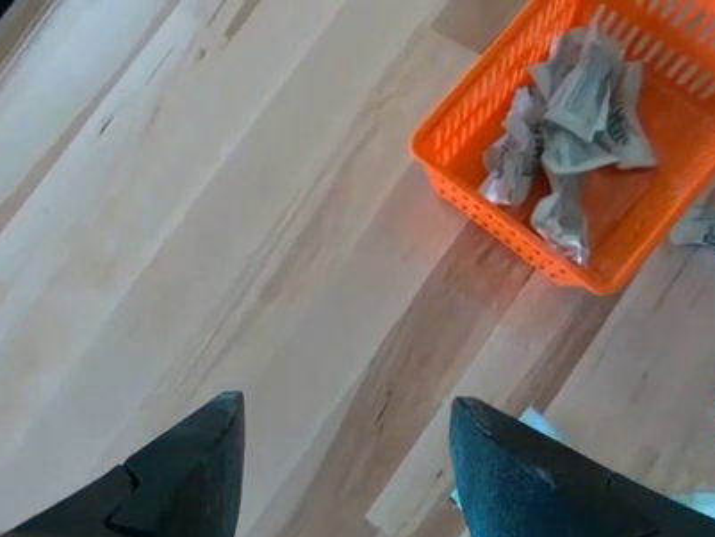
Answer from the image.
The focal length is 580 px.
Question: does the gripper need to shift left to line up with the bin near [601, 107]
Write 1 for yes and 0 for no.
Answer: 0

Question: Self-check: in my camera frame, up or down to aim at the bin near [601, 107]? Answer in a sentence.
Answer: Shift up, then it points at the bin near [601, 107].

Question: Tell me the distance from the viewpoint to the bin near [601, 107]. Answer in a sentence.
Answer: It's 29.7 cm away.

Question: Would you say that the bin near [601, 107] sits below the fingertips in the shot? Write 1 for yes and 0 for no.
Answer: 0.

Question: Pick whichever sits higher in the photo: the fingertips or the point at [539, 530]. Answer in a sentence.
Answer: The fingertips are higher in the photo.

